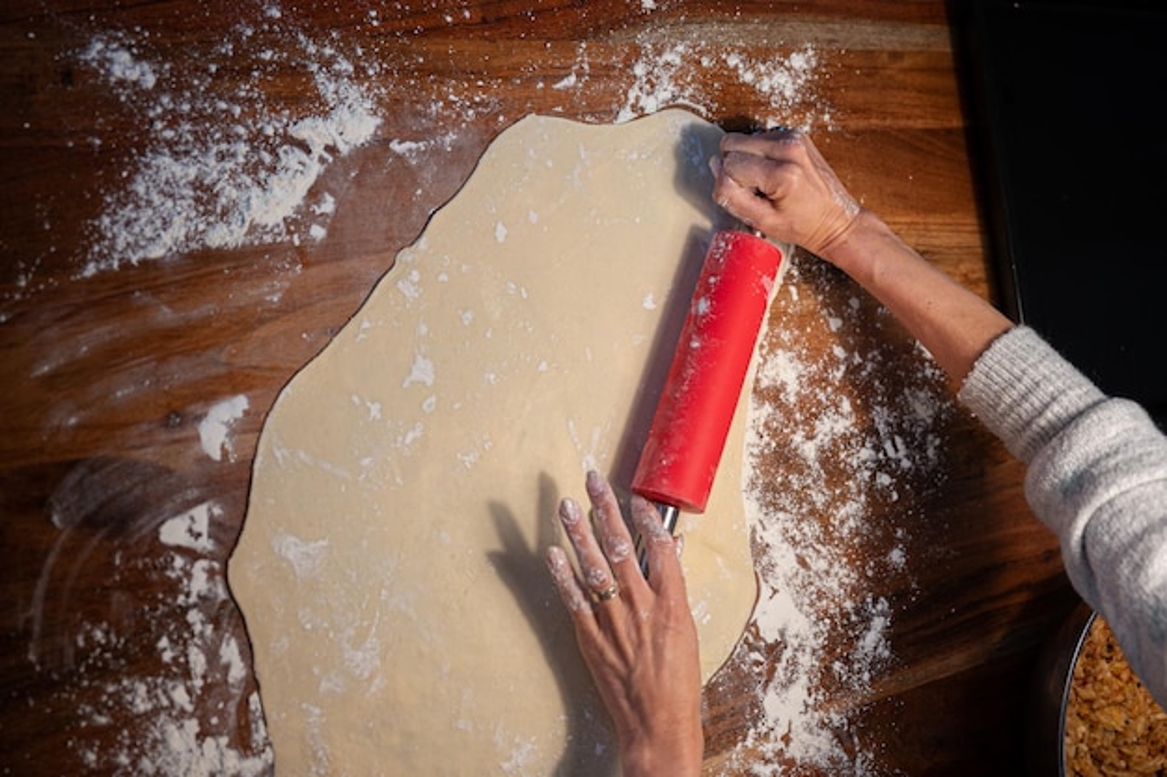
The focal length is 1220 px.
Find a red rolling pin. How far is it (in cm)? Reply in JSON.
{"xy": [707, 373], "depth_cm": 92.3}
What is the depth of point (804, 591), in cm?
103.6
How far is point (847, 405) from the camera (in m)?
1.063
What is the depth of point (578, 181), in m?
1.004
